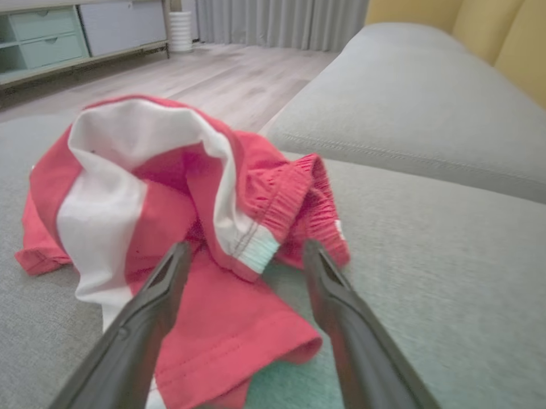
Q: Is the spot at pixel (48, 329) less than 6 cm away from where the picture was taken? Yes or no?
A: No.
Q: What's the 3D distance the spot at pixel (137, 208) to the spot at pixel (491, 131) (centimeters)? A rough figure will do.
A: 56 cm.
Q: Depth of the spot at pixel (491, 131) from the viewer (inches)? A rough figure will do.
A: 19 in.
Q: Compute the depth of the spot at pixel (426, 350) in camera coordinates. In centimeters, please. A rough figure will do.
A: 14 cm.
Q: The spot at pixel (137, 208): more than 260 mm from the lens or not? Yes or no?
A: No.
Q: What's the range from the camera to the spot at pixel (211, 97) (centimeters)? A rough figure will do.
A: 179 cm.
